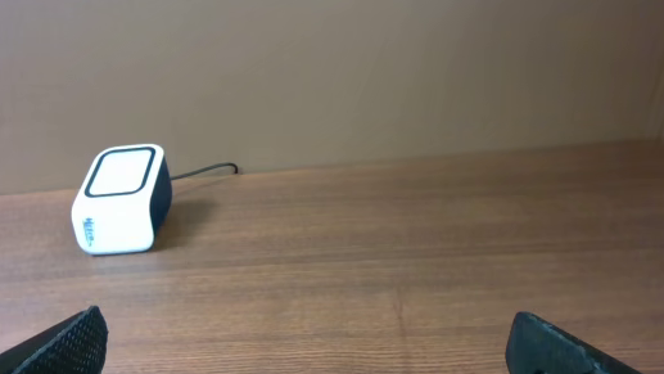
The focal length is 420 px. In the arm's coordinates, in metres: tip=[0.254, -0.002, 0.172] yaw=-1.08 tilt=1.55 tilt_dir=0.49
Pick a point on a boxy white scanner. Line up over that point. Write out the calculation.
Boxy white scanner: at (121, 206)
Going straight down, the gripper lands: below the picture
Gap right in the picture ≈ -0.217 m
Gap up in the picture ≈ 0.326 m
Picture right, in the arm's axes = (cos(yaw), sin(yaw)) = (cos(-1.08), sin(-1.08)) = (0.471, -0.882)
Picture up, in the arm's axes = (-sin(yaw), cos(yaw)) = (0.882, 0.471)
Move = gap right × picture right + gap up × picture up = -0.217 × (0.471, -0.882) + 0.326 × (0.882, 0.471) = (0.185, 0.345) m
Goal = tip + move = (0.254, -0.002) + (0.185, 0.345) = (0.439, 0.343) m
Length of the move = √(0.185² + 0.345²) = 0.391 m
Lined up before moving (within 0.02 m)? 0.391 ≥ 0.02, so no
